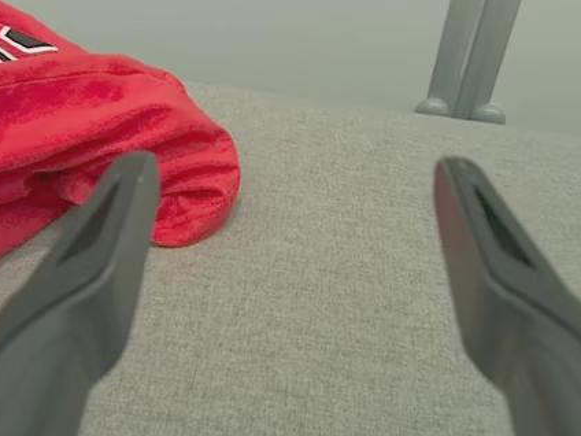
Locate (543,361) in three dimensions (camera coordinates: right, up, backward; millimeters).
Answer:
(28, -16, -77)

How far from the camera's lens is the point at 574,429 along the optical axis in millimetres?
70

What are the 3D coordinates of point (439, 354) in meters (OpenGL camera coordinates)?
(0.060, -0.055, -0.281)

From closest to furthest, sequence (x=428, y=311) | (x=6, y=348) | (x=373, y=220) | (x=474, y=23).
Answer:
1. (x=6, y=348)
2. (x=428, y=311)
3. (x=373, y=220)
4. (x=474, y=23)

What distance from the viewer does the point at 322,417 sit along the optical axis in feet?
0.83

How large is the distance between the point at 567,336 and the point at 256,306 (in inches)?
8.62

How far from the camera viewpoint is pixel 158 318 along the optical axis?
27.9 centimetres

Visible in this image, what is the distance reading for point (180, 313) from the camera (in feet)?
0.93

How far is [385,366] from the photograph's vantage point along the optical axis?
0.27 meters

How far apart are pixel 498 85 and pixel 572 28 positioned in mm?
101

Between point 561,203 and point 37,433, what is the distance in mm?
363

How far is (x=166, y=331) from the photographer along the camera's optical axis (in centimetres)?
27.5

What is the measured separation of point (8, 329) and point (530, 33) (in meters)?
0.76

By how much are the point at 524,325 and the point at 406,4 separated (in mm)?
696

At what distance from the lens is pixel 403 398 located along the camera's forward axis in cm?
26.3

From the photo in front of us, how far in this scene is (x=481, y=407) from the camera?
0.26 m

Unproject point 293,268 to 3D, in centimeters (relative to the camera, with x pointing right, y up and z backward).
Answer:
(0.2, -2.2, -31.2)

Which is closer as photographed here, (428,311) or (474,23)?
(428,311)

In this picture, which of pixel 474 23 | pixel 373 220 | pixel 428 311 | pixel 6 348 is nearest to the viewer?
pixel 6 348

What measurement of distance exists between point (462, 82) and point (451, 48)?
4.7cm

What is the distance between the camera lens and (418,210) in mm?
360

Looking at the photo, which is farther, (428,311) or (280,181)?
(280,181)
